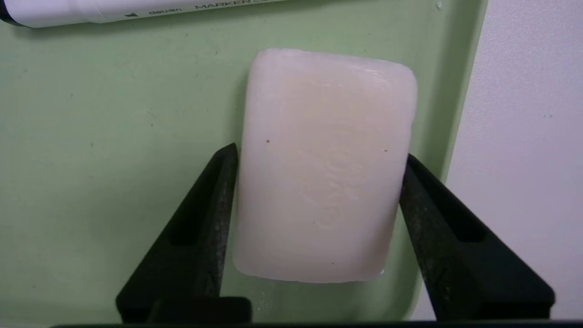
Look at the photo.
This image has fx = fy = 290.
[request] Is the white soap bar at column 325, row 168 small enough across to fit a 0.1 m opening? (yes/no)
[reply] yes
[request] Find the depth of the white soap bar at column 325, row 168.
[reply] approximately 10.4 cm
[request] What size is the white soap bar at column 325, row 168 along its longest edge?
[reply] approximately 8.4 cm
